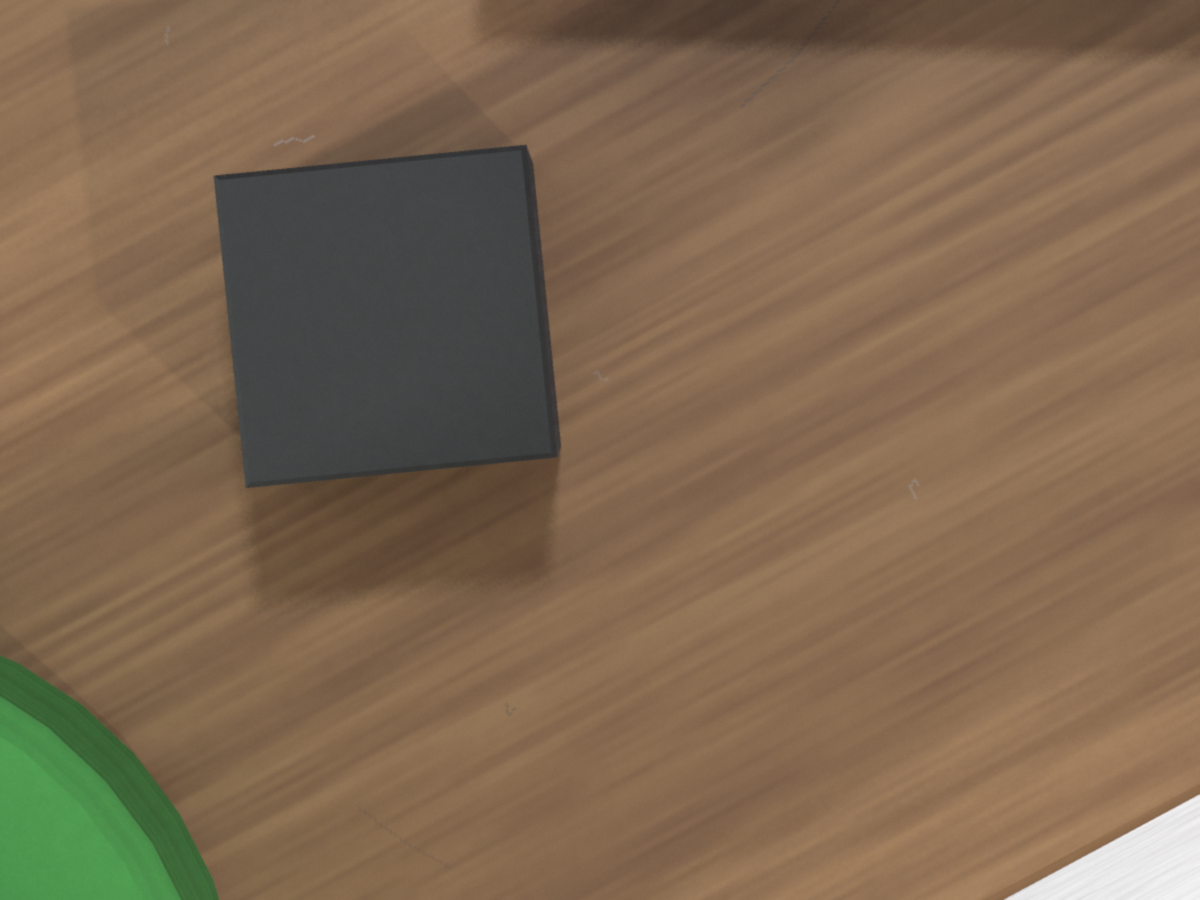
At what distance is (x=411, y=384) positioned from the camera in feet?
1.312

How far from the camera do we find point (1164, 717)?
1.462ft

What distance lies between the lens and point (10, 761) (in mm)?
411

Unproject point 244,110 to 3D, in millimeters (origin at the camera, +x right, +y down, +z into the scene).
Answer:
(-55, -52, 442)

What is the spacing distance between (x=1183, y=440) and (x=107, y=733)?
172 mm

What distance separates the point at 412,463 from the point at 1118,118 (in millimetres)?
126

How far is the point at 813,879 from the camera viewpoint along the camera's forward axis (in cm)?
44.7

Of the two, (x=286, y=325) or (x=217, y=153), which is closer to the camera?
(x=286, y=325)

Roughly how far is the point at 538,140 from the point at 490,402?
0.195 feet

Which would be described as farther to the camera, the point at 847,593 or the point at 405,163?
the point at 847,593

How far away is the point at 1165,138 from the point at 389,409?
0.430 feet

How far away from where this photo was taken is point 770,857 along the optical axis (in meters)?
0.446

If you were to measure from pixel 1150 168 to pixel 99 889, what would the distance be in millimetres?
192

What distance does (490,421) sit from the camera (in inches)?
15.75

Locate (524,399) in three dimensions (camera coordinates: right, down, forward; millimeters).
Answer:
(-11, -7, 400)

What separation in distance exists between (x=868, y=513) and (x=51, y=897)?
5.36 inches

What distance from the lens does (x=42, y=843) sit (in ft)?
1.349

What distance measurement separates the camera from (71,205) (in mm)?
443

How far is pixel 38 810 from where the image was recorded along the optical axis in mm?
411

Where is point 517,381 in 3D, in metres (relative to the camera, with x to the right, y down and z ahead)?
(-0.012, -0.010, 0.400)
